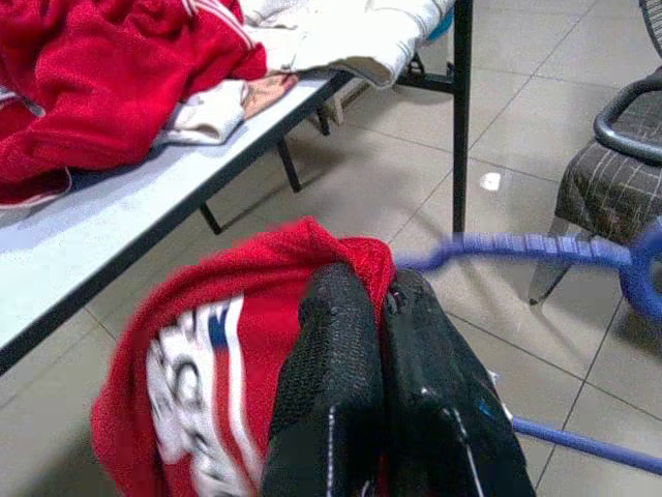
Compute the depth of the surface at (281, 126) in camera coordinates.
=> ~362 mm
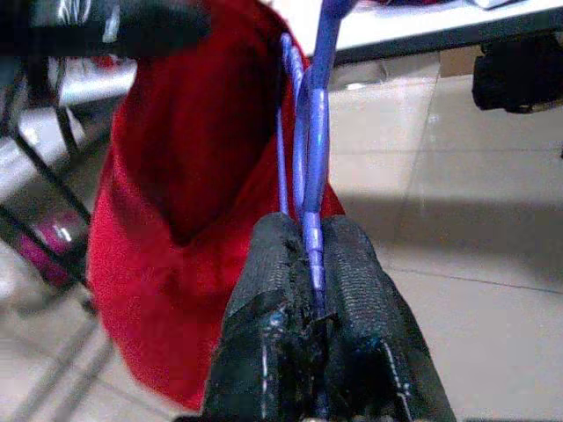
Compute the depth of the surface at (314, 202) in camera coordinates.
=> ~88 mm
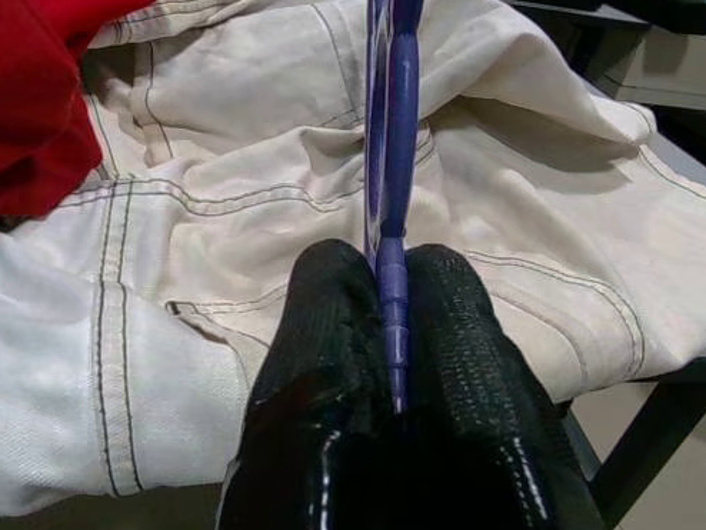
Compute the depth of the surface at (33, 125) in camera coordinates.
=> ~178 mm
